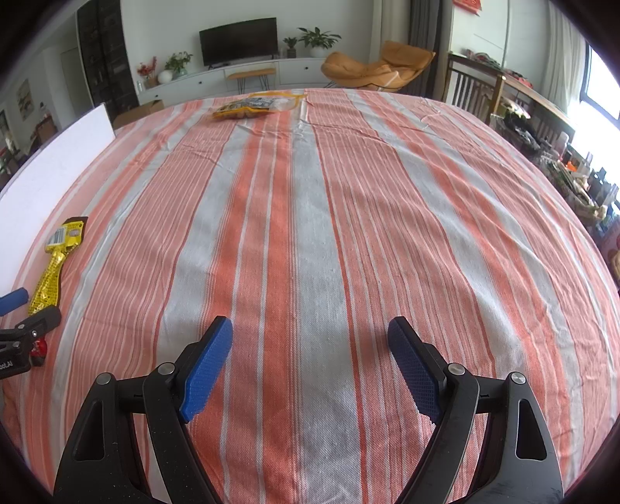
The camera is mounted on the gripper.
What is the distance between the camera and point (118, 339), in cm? About 10.5 cm from the camera.
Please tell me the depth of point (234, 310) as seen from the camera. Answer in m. Its depth is about 0.122 m.
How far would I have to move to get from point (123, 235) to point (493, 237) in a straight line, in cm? It's about 32.0 cm.
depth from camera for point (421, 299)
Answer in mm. Somewhere near 124 mm.
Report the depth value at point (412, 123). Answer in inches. Its depth is about 11.5 in.
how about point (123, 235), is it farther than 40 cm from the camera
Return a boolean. false
